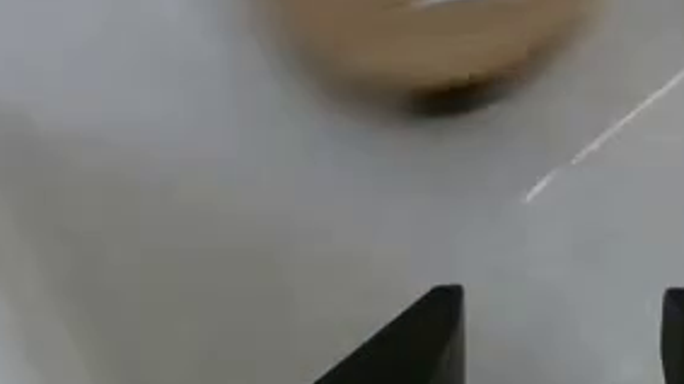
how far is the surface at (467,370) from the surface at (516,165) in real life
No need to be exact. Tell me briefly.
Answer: Roughly 8 centimeters in a straight line.
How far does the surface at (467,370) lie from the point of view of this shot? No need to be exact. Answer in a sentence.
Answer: It's roughly 28 centimeters from the lens.
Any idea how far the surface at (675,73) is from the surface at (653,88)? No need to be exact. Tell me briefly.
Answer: Close to 1 centimeter.
